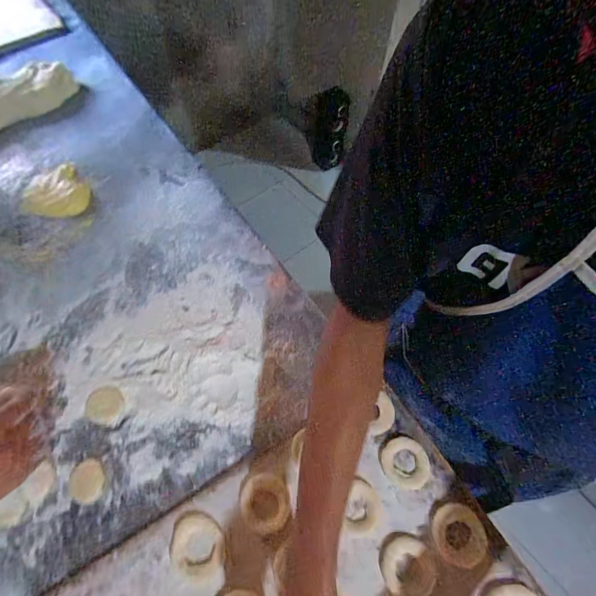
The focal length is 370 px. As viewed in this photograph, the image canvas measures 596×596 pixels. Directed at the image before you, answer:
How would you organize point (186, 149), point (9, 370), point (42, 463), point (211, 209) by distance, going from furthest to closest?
point (186, 149) > point (211, 209) > point (9, 370) > point (42, 463)

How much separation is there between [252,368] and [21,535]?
1.112 feet

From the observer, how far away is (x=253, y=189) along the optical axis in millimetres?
650

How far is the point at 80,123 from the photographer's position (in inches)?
31.63

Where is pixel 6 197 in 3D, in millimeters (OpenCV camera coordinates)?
(-539, -185, 686)

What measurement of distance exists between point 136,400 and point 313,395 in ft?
0.804

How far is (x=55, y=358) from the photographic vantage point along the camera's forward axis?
0.546m

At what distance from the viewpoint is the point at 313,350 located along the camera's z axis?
0.549m

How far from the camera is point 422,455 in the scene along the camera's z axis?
48.8 cm

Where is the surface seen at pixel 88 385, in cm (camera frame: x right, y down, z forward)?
(-29.6, 12.4, 52.4)

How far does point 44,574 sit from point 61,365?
0.252 m

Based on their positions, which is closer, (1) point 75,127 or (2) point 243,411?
(2) point 243,411

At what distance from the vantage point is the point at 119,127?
79.6 centimetres

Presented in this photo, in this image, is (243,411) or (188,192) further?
(188,192)

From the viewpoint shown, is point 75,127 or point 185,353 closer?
point 185,353

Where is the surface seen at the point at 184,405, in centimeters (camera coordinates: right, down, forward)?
(-15.7, 14.8, 51.3)

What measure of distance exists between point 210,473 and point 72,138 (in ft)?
2.369

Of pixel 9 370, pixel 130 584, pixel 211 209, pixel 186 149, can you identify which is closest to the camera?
pixel 130 584

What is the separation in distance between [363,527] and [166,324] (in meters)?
0.386

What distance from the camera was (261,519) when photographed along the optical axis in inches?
17.58

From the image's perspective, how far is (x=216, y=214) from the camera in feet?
2.158

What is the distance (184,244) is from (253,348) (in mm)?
232

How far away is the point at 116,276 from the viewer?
1.991 ft
